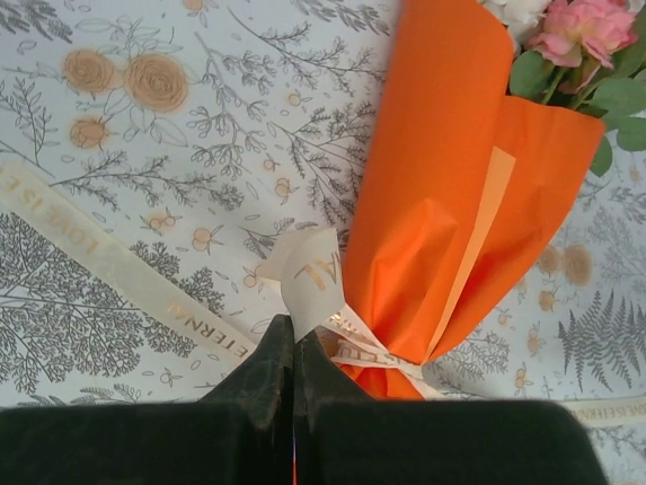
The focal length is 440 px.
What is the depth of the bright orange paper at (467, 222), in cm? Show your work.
Actual span ≈ 22.7 cm
Edges: (438, 355), (509, 39)
Span in pixels = √((509 - 438)² + (355 - 39)²) = 324 px
Distance from the camera = focal length · actual span / span in pixels = 440 · 22.7 / 324 = 30.8 cm
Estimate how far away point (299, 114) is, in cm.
32.5
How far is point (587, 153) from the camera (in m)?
0.35
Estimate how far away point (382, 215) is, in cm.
29.1
